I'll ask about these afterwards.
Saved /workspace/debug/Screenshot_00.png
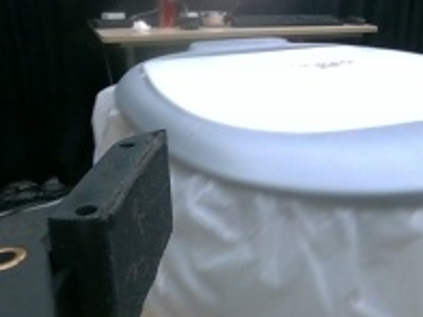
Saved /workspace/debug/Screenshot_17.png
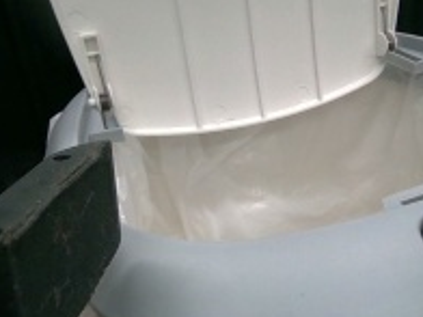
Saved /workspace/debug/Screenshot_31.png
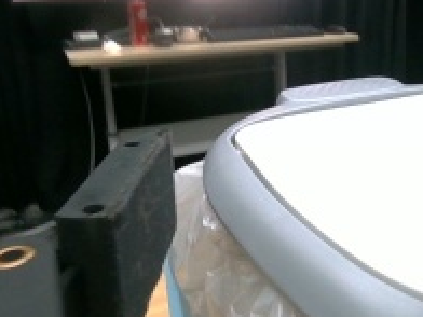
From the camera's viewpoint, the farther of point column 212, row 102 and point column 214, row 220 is point column 212, row 102.
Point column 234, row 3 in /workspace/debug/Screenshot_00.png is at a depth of 2.0 m.
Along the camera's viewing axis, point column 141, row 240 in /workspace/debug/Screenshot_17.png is 0.1 m out.
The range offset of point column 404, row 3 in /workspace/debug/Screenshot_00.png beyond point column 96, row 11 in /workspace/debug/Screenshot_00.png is 0.4 m.
